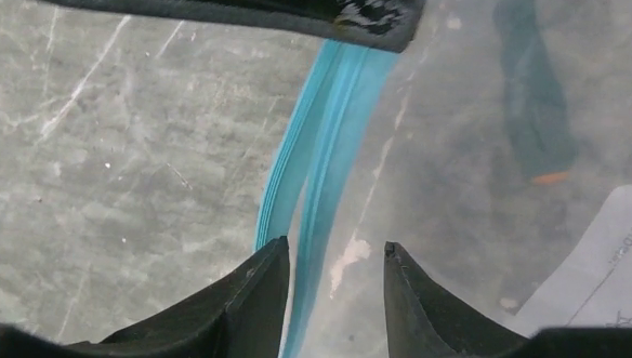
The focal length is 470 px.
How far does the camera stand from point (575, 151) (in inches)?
8.60

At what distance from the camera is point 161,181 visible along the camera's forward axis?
0.895 ft

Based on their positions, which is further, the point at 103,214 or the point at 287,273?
the point at 103,214

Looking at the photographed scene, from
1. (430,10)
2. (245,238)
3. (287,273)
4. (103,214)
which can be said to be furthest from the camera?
(103,214)

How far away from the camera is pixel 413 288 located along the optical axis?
99mm

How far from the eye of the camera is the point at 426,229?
0.23 m

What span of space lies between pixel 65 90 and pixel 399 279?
260 mm

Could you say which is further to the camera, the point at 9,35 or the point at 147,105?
the point at 9,35

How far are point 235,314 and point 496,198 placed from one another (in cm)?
17.6

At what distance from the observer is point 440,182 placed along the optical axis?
0.23 meters

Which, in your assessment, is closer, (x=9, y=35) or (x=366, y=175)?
(x=366, y=175)

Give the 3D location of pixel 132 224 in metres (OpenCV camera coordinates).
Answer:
(-0.105, 0.026, 0.277)

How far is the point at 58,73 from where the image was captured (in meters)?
0.29

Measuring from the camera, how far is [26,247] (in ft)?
0.97

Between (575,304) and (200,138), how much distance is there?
0.21 m

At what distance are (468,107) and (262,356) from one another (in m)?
0.17

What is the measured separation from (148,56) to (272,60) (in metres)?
0.07

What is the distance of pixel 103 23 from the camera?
284 millimetres

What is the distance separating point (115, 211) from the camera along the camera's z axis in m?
0.28

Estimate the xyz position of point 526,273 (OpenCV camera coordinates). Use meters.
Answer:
(0.104, 0.046, 0.223)

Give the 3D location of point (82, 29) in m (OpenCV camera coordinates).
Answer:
(-0.136, -0.088, 0.288)

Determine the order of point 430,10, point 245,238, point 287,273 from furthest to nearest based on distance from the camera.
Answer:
point 245,238
point 430,10
point 287,273
